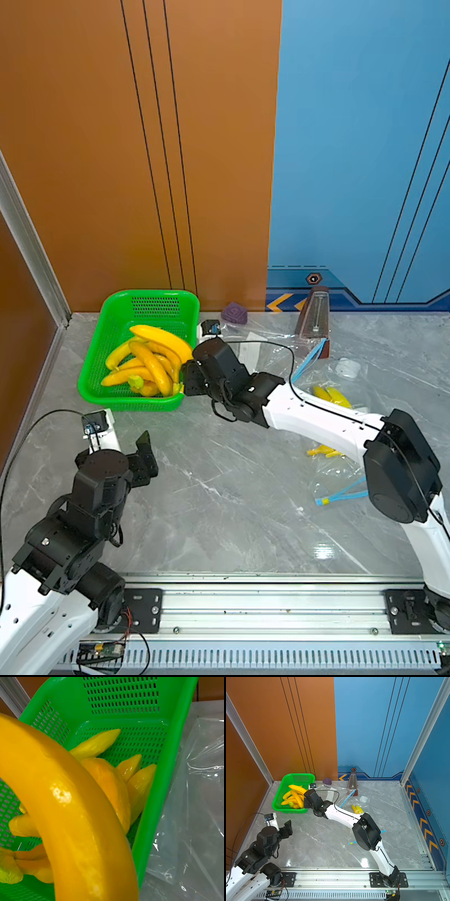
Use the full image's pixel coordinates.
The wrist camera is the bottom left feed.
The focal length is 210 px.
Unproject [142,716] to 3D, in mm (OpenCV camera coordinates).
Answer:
(53, -121, 402)

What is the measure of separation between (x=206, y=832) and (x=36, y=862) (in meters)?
0.203

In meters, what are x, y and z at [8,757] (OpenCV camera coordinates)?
(-0.059, -0.016, 0.119)

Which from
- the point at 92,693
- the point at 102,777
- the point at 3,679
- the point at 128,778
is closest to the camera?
the point at 102,777

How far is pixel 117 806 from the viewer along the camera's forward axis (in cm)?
21.6

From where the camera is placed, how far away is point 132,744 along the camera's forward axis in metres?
0.379

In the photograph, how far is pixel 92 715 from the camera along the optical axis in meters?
0.441

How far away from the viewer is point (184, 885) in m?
0.243

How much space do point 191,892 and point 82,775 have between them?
0.659ft

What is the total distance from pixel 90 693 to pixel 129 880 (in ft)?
1.253

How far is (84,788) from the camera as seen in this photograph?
4.02 inches

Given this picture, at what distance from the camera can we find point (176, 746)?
23.4cm

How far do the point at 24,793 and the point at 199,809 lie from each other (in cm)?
23.6

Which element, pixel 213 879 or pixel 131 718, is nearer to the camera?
pixel 213 879

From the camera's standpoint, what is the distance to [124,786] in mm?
232

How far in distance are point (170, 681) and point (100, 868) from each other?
32.1 cm

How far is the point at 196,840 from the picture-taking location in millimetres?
264

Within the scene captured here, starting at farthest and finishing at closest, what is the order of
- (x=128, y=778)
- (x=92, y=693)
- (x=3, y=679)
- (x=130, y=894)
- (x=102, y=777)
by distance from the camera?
(x=3, y=679) > (x=92, y=693) > (x=128, y=778) > (x=102, y=777) > (x=130, y=894)

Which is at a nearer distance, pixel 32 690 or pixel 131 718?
pixel 131 718

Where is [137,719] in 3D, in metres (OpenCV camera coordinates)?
(0.045, -0.118, 0.407)

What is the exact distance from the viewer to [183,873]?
25.0cm

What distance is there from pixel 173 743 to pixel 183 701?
0.199ft

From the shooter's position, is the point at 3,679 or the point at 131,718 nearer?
the point at 131,718
